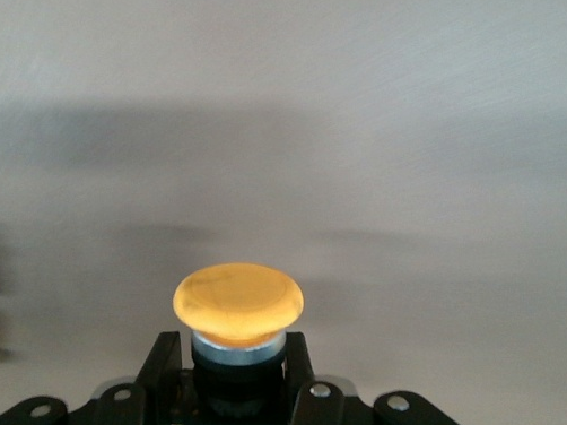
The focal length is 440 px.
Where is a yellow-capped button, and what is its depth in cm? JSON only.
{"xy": [238, 303], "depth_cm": 12.7}
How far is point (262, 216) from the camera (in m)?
0.210
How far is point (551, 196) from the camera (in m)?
0.200
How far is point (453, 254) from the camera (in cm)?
20.8
